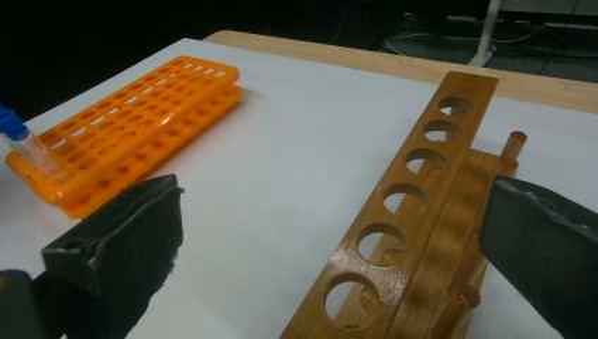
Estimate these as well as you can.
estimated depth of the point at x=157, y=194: 2.9 in
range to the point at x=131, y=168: 12.4 in
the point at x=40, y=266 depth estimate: 10.6 in
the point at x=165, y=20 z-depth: 46.4 in
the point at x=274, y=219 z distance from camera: 10.5 in
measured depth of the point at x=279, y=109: 15.2 in
